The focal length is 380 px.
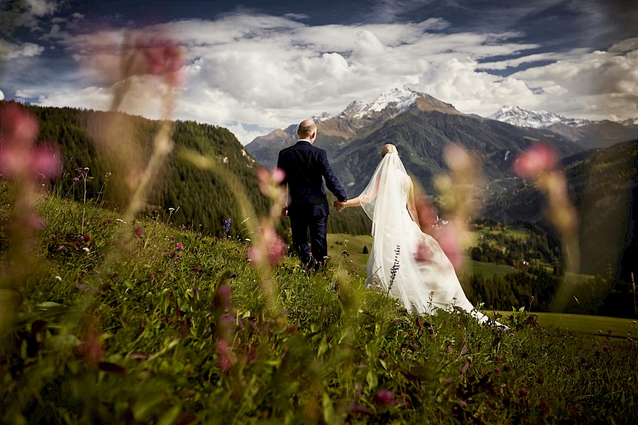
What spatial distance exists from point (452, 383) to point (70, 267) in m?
3.39

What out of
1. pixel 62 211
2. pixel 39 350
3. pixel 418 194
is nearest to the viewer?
pixel 39 350

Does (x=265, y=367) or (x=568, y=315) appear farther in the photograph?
(x=568, y=315)

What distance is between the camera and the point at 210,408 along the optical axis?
1928mm

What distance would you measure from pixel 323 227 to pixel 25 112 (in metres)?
7.20

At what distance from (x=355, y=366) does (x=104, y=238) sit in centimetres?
335

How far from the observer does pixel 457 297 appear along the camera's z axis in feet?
27.9

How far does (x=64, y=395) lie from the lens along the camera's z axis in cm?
190

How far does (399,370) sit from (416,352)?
2.45 ft

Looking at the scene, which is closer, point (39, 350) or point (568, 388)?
point (39, 350)

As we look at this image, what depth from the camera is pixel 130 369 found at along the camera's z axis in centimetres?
204

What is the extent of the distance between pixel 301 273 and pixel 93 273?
120 inches

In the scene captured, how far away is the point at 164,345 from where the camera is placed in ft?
7.57

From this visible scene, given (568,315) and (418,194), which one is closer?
(418,194)

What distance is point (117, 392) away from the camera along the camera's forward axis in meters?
1.76

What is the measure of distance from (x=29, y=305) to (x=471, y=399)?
3.12 meters

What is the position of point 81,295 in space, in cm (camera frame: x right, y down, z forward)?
(-171, 60, 272)

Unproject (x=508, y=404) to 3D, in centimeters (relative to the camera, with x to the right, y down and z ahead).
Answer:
(155, 157, 308)

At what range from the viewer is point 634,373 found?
4.68 metres

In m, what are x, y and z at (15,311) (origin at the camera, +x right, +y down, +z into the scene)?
(-1.73, 0.57, 2.15)

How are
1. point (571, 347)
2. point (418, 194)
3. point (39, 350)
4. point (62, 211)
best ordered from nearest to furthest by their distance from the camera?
point (39, 350) < point (62, 211) < point (571, 347) < point (418, 194)

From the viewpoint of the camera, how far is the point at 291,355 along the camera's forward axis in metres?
2.38

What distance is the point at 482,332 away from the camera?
525 cm
